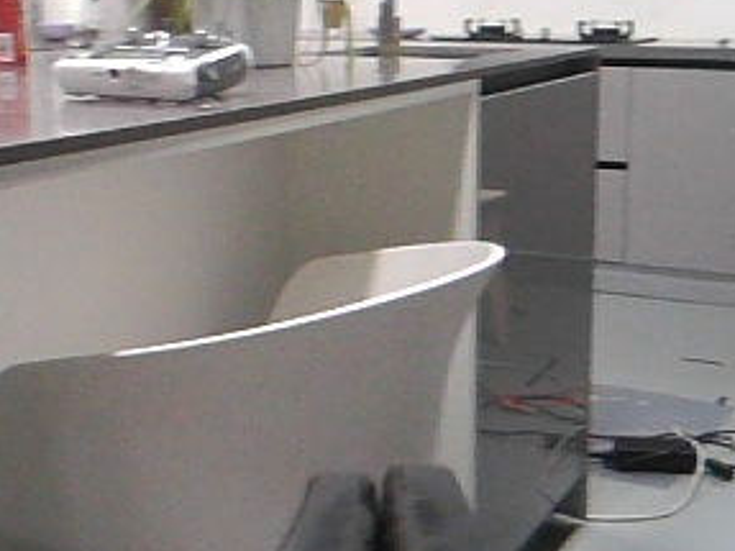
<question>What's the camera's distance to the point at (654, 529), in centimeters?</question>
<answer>approx. 256.5 centimeters</answer>
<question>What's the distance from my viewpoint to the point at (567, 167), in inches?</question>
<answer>approx. 89.5 inches</answer>
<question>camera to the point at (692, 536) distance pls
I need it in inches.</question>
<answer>approx. 99.5 inches</answer>
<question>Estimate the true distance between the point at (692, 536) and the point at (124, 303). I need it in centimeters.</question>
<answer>approx. 142.6 centimeters</answer>
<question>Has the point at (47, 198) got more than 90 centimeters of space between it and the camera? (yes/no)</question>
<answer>yes</answer>
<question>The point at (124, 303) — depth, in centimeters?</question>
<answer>approx. 156.6 centimeters</answer>
